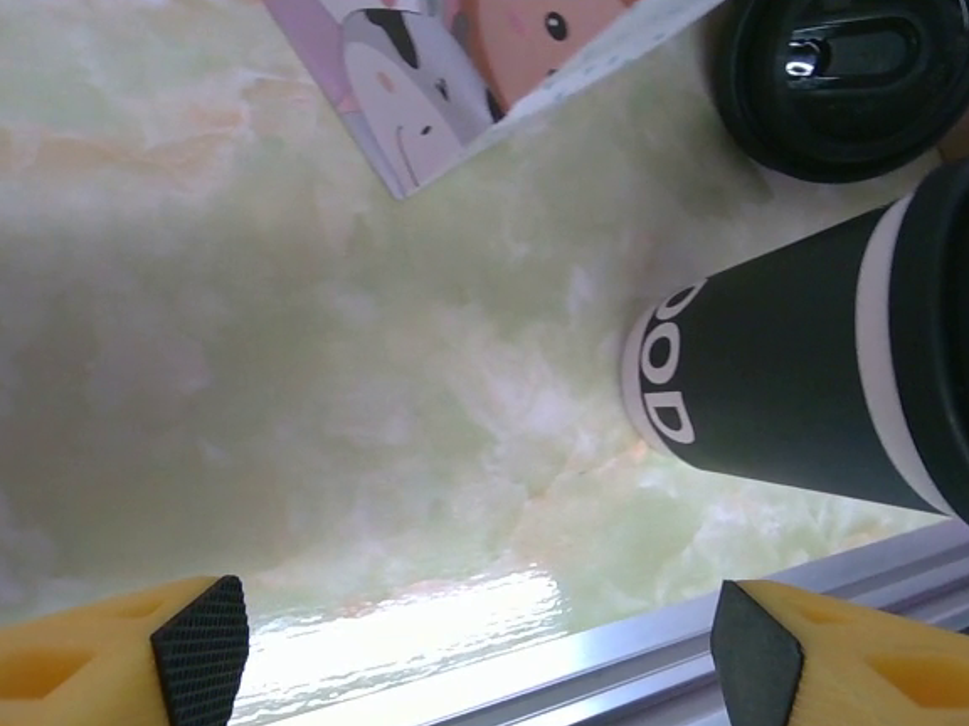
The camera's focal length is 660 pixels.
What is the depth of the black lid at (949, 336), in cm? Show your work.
True size: about 6.9 cm
Opposite edges: (949, 167), (949, 503)
Apparent size = 503 - 167 = 336 px
Depth = focal length * true size / apparent size = 660 * 6.9 / 336 = 13.6 cm
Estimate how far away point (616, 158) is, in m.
0.24
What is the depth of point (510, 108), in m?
0.14
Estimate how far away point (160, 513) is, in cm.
16.3
